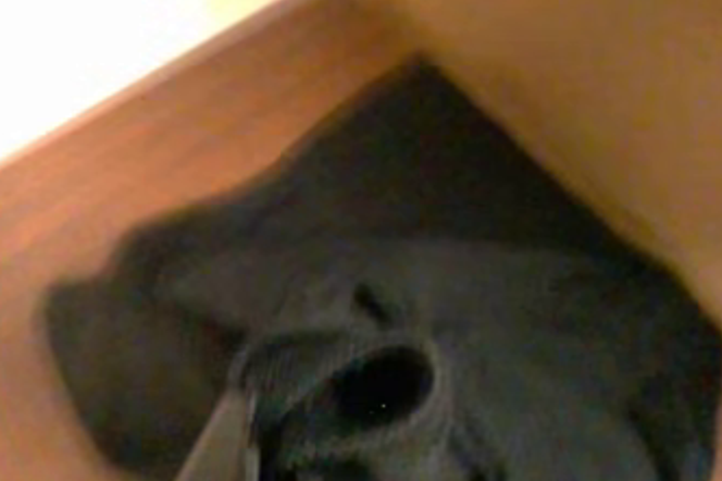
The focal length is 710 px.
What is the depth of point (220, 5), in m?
0.61
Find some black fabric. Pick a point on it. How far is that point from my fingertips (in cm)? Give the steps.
Where the fingertips would meet: pixel (272, 435), depth ≈ 9.5 cm
Black fabric: pixel (403, 262), depth ≈ 51.7 cm
Ahead = object depth − fingertip depth = 51.7 − 9.5 = 42.2 cm
Right of the fingertips ≈ 9.5 cm
Down from the fingertips ≈ 2.8 cm
Total distance = √(ahead² + right² + down²) = √(42.2² + 9.5² + 2.8²) = 43.3 cm
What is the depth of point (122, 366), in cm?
49.4
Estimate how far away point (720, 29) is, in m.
0.38
